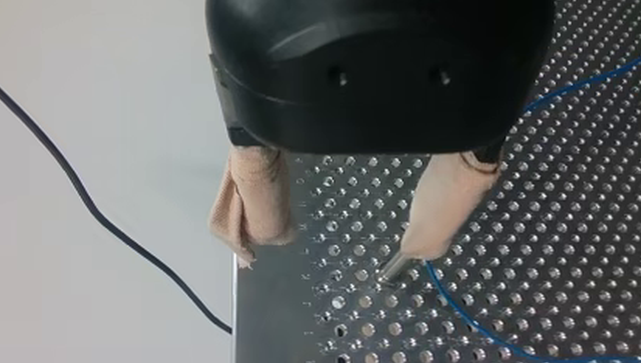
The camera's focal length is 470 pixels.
What's the depth of the point at column 519, row 207 in this frame, in millimetres? Return JSON.
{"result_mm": 406}

Which one is more distant from the lens: the point at column 199, row 250 or the point at column 571, row 244? Return JSON.
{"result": "point at column 571, row 244"}

Compare the depth of the point at column 98, row 191 and the point at column 509, row 197; which is closer to the camera? Return JSON.
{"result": "point at column 98, row 191"}

